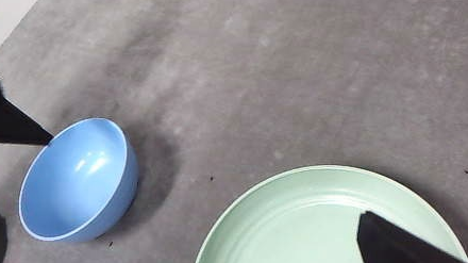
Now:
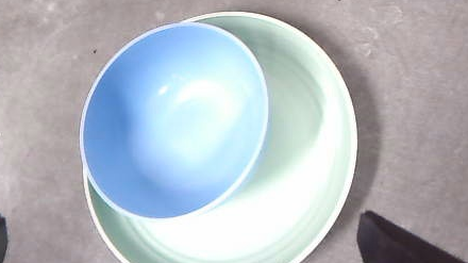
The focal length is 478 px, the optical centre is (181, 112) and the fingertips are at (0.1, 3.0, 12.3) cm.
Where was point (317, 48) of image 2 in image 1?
[441, 221]
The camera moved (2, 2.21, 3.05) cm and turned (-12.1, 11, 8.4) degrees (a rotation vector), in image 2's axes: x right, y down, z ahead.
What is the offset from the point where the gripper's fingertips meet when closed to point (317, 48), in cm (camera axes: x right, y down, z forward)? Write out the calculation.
Match in image 1: (441, 221)
Lens distortion: small
With the camera's turn undone = (441, 221) rotated by (12.1, -11, -8.4) degrees = (334, 85)
Disparity in y = 85 - 48 = 37 px
Pixels from centre = 85 - 112 = -27 px
Depth = (focal length × move down - pixels from centre × move ahead) / disparity = (478 × 2.21 - (-27) × 3.05) / 37 = (1056.38 - (-82.35)) / 37 = 1138.73 / 37 = 30.8 cm
Right of the camera = (x - centre x) × depth / focal length = (317 - 181) × 30.8 / 478 = 8.8 cm
Down from the camera = (y - centre y) × depth / focal length = (48 - 112) × 30.8 / 478 = -4.1 cm
Offset = (right, down, depth) - fingertips = (8.8, -4.1, 30.8) - (0.1, 3.0, 12.3) = (8.7, -7.1, 18.5) cm
Is that point where the fingertips would close? no
